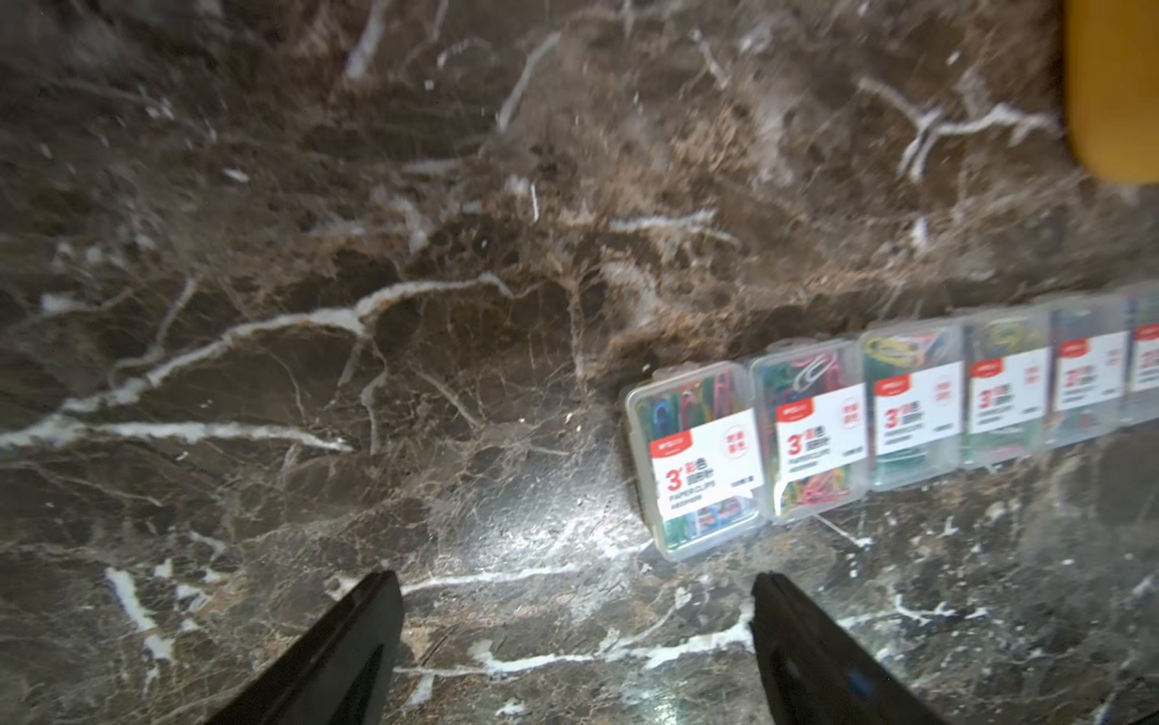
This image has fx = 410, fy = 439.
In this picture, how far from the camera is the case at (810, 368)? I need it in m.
About 0.174 m.
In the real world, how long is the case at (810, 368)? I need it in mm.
About 73 mm.
